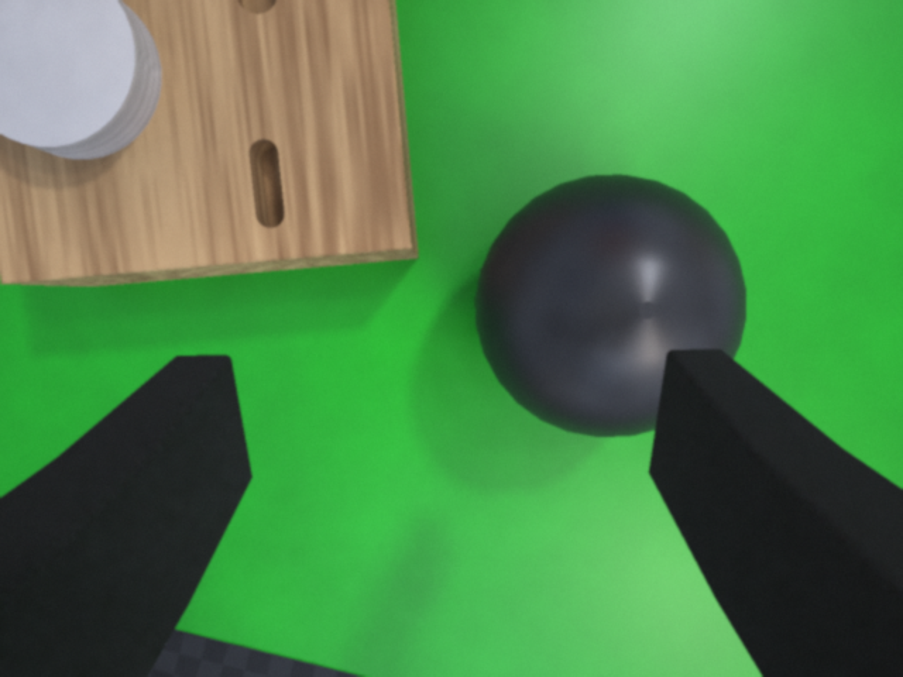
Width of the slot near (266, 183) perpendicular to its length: 7 mm
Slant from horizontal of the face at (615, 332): 10°
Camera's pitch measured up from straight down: 4°
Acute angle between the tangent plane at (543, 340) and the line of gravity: 54°
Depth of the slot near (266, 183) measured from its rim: 10 mm
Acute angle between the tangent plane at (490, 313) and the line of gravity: 23°
